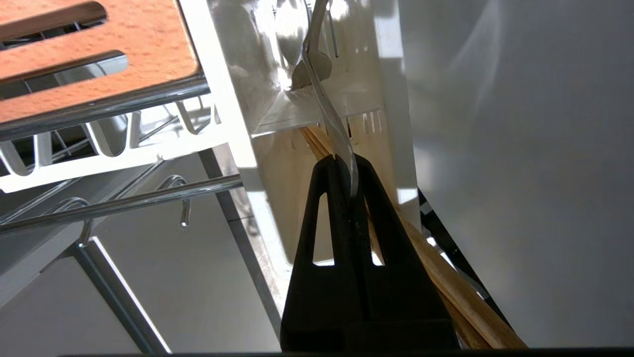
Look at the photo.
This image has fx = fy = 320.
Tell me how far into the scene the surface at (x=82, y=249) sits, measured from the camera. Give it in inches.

15.1 inches

